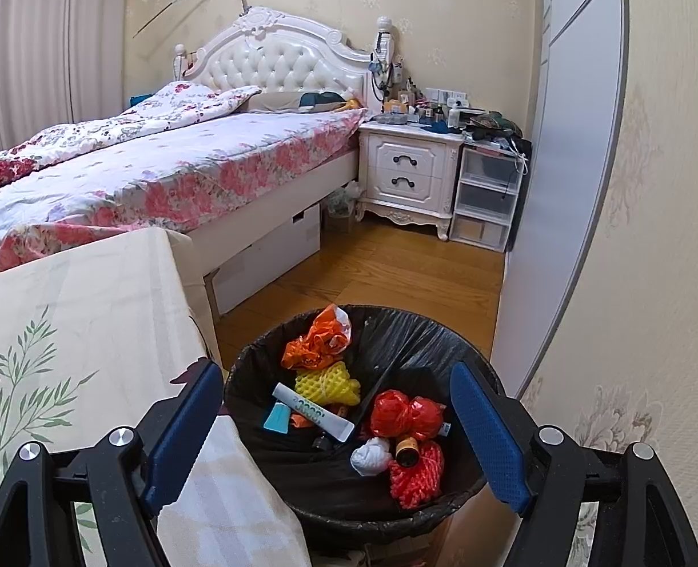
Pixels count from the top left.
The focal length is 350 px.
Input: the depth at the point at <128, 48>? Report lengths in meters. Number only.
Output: 2.268
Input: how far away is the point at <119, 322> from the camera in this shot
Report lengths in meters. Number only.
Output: 0.278
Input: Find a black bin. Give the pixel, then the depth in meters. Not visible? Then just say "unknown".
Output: <410, 330>, 0.411 m
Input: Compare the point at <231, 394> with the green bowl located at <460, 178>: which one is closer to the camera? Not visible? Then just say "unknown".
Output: unknown
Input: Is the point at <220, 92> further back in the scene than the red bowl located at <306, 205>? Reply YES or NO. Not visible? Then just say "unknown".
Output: unknown
